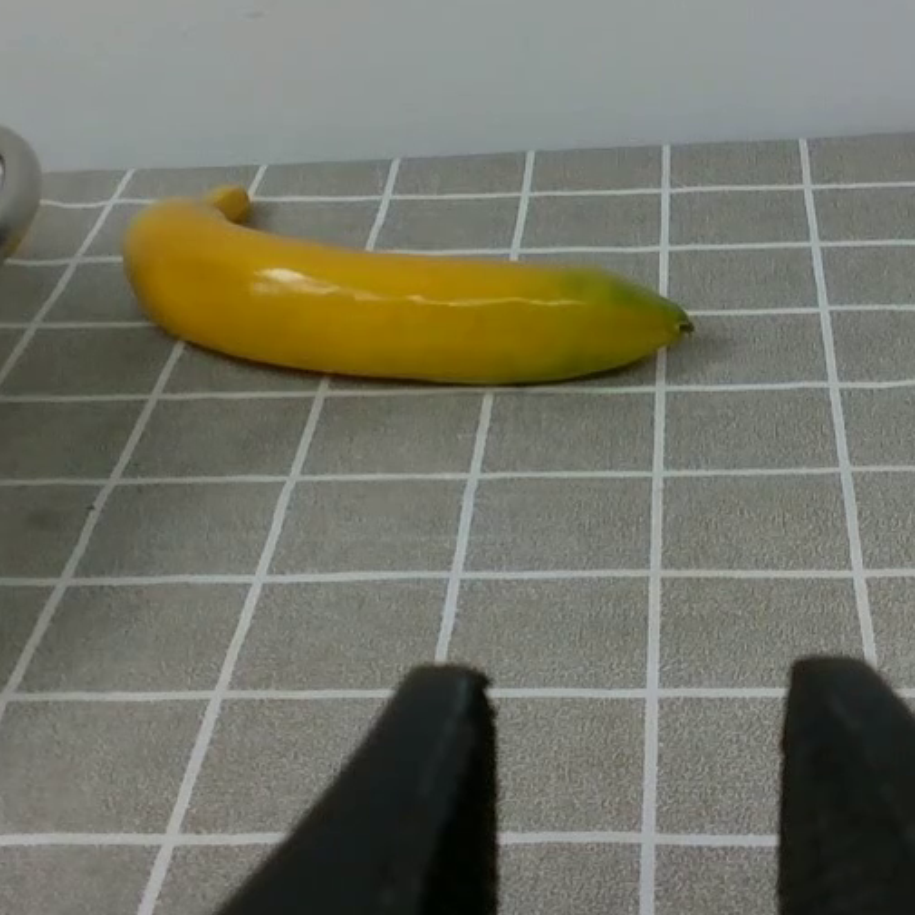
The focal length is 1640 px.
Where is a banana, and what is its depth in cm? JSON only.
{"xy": [298, 305], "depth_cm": 45.6}
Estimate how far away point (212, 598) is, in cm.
38.6
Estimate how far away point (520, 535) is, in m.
0.402
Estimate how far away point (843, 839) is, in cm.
9.5
